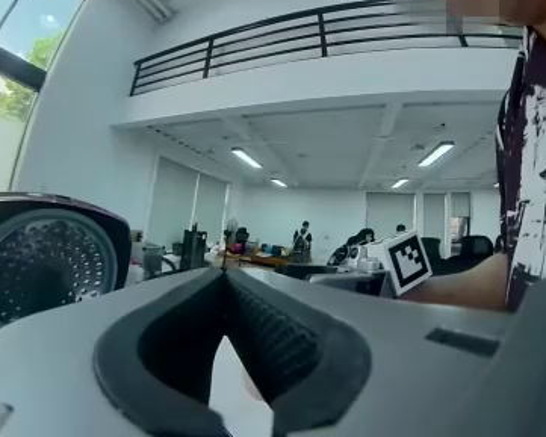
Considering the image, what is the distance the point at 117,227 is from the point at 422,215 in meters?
7.913

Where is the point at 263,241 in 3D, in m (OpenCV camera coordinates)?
(-0.277, 0.726, 7.492)

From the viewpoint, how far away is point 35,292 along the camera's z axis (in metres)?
0.229

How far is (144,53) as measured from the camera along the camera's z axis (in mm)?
3041

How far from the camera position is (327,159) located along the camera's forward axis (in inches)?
182.32

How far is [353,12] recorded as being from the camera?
203.9cm

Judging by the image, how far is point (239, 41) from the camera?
239.6 centimetres

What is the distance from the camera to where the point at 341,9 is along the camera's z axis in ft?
6.671

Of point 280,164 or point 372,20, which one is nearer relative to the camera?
point 372,20

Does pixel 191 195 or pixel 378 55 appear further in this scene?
pixel 191 195

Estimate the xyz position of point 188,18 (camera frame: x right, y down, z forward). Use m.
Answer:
(-1.341, -3.447, 2.794)

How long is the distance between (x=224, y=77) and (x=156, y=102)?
42.82 inches

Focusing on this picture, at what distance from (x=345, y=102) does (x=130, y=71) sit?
140.66 inches

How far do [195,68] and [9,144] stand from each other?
9.362 feet

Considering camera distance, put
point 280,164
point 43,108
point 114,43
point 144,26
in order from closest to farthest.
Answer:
point 43,108 < point 114,43 < point 144,26 < point 280,164

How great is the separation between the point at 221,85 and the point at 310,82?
3.373ft

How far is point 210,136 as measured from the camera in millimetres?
3920

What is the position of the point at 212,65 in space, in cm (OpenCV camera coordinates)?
(-74.6, -203.0, 252.0)

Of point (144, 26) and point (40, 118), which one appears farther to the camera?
point (144, 26)

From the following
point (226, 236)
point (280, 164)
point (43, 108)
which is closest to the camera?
point (43, 108)

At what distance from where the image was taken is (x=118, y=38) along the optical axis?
97.24 inches

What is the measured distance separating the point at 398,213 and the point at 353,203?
1423 mm

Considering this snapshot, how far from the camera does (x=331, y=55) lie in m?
2.132
